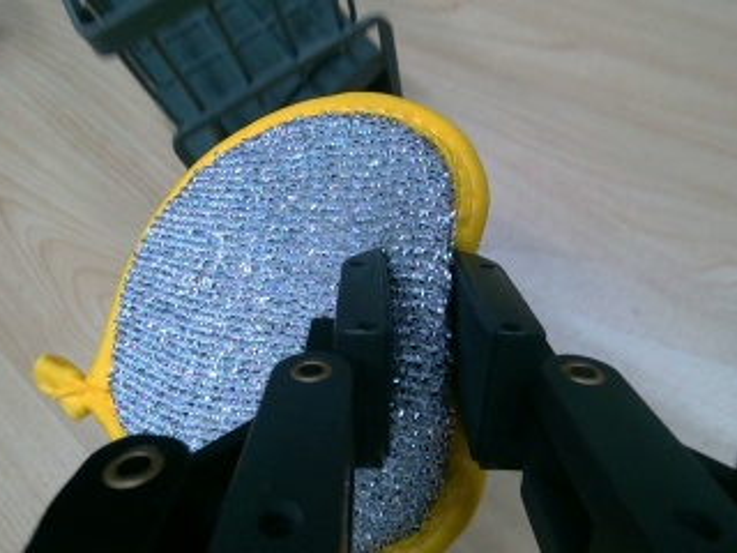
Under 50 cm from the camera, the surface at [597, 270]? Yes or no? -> yes
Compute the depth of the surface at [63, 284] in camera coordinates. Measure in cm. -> 23.6 cm
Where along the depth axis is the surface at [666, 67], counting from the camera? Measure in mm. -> 221 mm
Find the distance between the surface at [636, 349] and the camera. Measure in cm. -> 17.7 cm
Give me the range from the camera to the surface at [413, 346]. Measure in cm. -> 9.1 cm
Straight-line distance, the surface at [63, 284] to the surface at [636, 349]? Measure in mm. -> 247 mm
